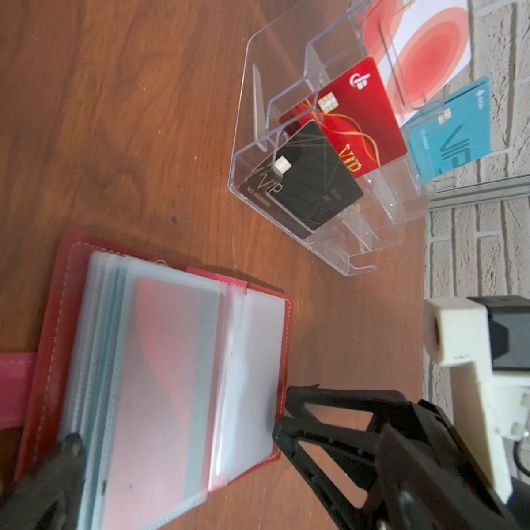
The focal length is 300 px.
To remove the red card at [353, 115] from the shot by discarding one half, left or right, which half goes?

Right

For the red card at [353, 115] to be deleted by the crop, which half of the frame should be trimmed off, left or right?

Right

